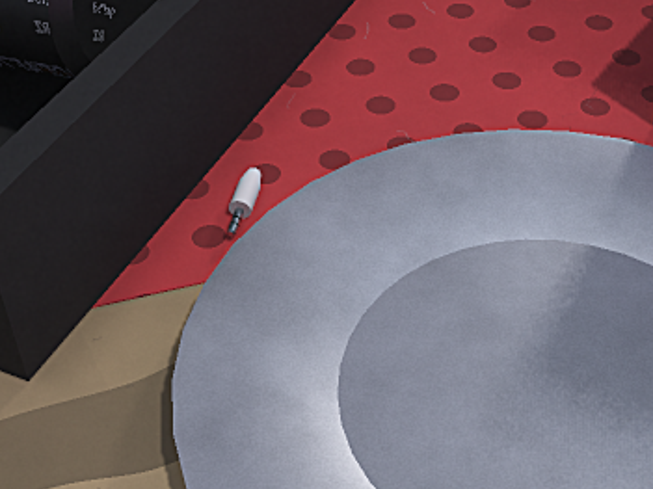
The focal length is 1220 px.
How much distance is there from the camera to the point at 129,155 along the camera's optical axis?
1.435ft

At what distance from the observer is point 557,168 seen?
1.554 ft

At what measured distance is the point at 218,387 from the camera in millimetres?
398

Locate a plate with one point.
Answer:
(560,430)

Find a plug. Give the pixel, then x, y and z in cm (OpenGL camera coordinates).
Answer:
(244, 198), at (-3.1, 1.8, -47.2)

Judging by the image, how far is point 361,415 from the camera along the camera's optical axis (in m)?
0.399

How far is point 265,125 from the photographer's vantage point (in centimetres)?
51.8

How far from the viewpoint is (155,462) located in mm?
395

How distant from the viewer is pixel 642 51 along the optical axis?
55.0cm

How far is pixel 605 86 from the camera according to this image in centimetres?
53.1
